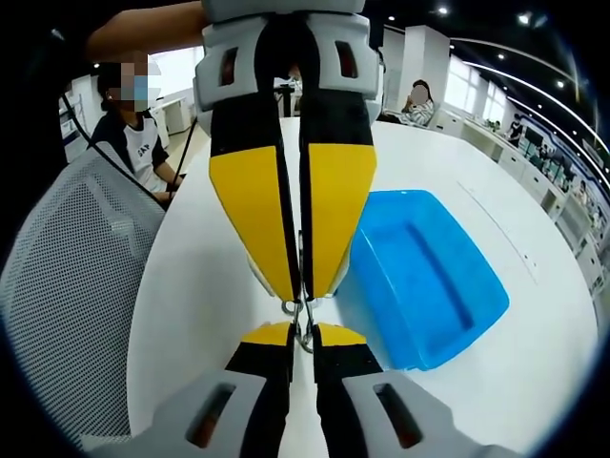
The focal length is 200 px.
Q1. How far would I have to move to get from the point at column 440, row 356 to the container seen at column 423, row 276 in a straight line, in centimetres?
A1. ~11.3 centimeters.

Q2. Camera distance of the point at column 440, row 356, in centimetres?
A2. ~8.5 centimeters.

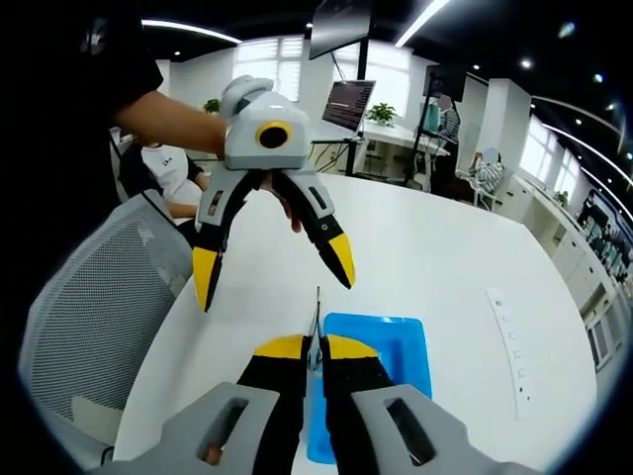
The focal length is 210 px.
Q3. How far would I have to move to get from the point at column 370, row 213 to the point at column 340, row 353 in a straight line, in centimetres?
A3. ~46.6 centimeters.

Q4. Camera distance of the point at column 417, row 166, in centimetres?
A4. ~208.4 centimeters.

